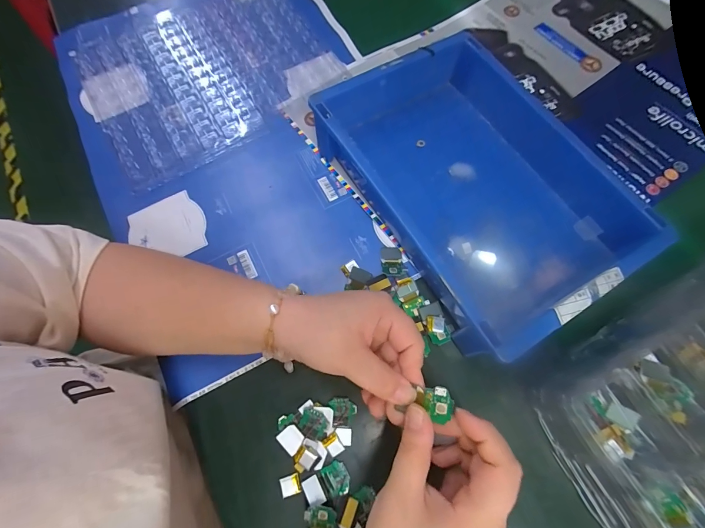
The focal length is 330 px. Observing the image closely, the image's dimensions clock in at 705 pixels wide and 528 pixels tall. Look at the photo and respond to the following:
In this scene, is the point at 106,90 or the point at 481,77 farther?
the point at 106,90

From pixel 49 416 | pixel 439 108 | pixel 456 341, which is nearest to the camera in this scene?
pixel 49 416

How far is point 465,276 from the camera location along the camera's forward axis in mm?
325

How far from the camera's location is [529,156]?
0.39 meters

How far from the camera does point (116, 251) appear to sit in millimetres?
291

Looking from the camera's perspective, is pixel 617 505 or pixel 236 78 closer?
pixel 617 505

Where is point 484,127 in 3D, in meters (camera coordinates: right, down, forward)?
(0.158, -0.164, 0.398)

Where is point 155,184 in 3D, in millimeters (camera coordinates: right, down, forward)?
(-225, -91, 379)

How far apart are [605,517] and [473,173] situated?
1.061 feet

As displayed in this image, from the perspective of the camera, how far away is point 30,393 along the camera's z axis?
183 mm

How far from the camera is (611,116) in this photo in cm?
42.9

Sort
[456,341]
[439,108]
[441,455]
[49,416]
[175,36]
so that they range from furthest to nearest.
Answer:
[175,36], [439,108], [456,341], [441,455], [49,416]

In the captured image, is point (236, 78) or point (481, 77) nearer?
point (481, 77)

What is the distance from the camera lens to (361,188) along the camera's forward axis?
0.37 meters

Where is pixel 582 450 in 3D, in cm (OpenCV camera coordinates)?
(17.2, 14.0, 24.9)

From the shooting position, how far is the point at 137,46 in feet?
1.48

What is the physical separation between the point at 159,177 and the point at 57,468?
0.985 feet

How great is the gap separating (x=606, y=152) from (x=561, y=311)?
0.27 meters

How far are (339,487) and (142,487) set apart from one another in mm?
152

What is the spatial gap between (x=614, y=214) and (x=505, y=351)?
0.20 m

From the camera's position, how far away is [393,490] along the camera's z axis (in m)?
0.21

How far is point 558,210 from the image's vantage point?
0.36 m

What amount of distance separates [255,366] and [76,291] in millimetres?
157
